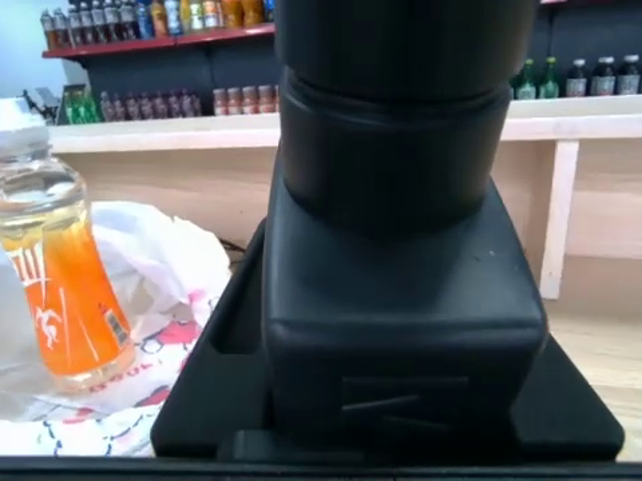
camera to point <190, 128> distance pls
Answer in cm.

It's 49.7 cm away.

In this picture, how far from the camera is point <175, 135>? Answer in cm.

Roughly 47.3 cm.

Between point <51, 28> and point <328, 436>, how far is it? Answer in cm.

roughly 229.5 cm

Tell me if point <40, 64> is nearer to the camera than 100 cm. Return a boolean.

False

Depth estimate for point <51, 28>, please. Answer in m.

Estimated at 1.841 m.

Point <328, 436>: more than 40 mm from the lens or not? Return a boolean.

True

